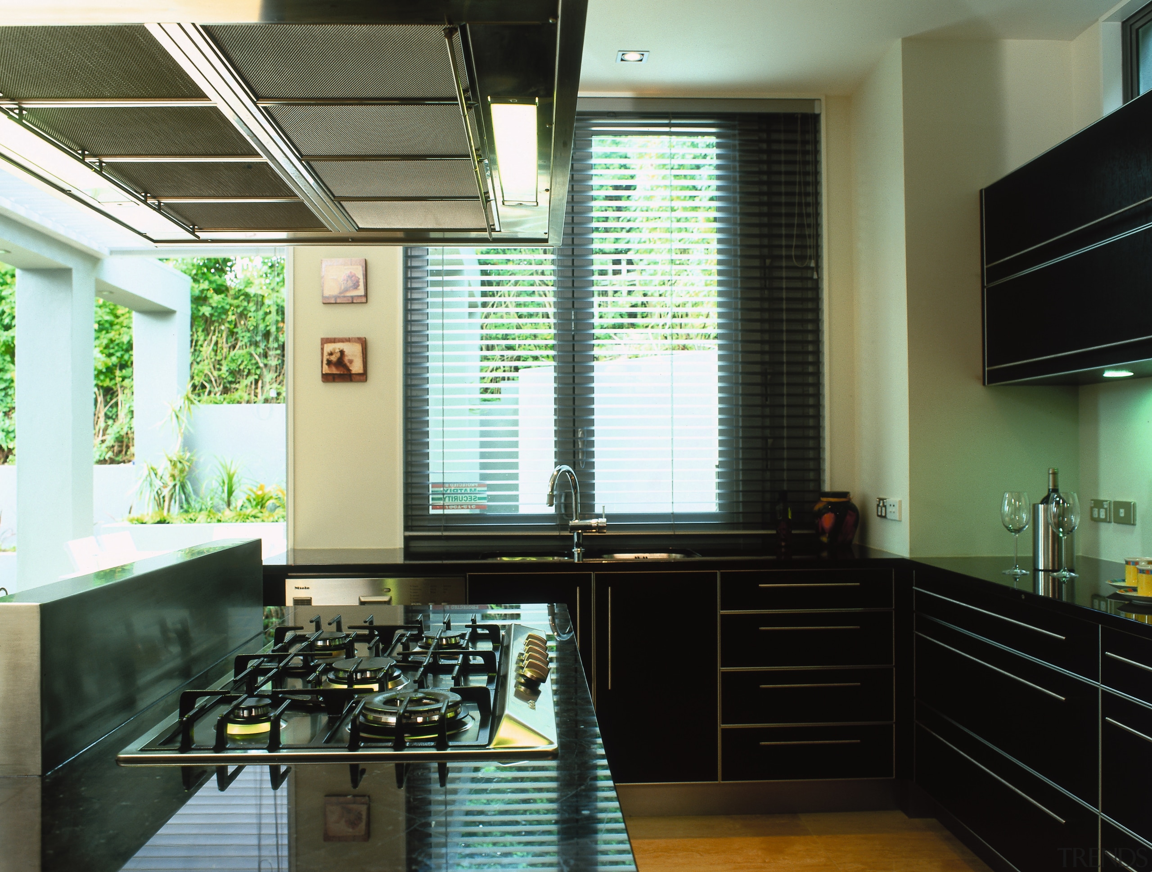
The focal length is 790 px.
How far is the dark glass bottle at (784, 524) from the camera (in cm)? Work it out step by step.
Edges: (783, 491), (784, 558)
True span ≈ 27.8 cm
Apparent span = √((784 - 783)² + (558 - 491)²) = 67 px
Distance from the camera = focal length × true span / apparent span = 790 × 27.8 / 67 = 327.8 cm
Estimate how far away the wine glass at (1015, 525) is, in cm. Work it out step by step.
Edges: (1015, 491), (1015, 576)
True span ≈ 29.5 cm
Apparent span = 576 - 491 = 85 px
Distance from the camera = focal length × true span / apparent span = 790 × 29.5 / 85 = 274.2 cm
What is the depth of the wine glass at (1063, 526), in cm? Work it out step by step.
Edges: (1063, 493), (1063, 579)
True span ≈ 28.7 cm
Apparent span = 579 - 493 = 86 px
Distance from the camera = focal length × true span / apparent span = 790 × 28.7 / 86 = 263.6 cm
